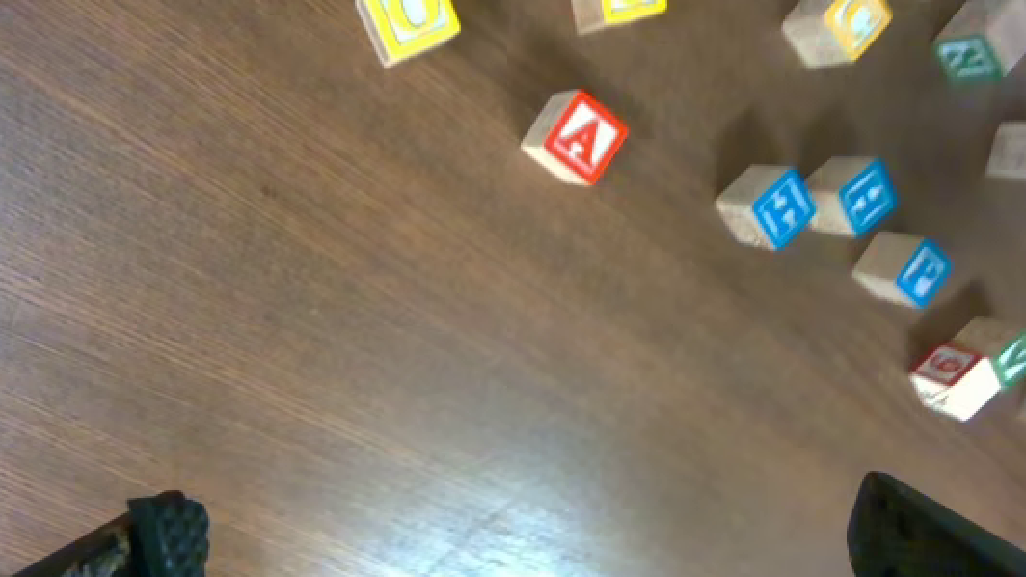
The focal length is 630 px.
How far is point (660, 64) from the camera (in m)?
0.306
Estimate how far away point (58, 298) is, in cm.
25.4
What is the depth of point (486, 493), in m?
0.334
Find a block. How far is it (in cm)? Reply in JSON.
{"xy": [836, 24], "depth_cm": 29.5}
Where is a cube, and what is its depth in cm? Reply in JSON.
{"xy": [851, 184], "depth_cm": 31.8}
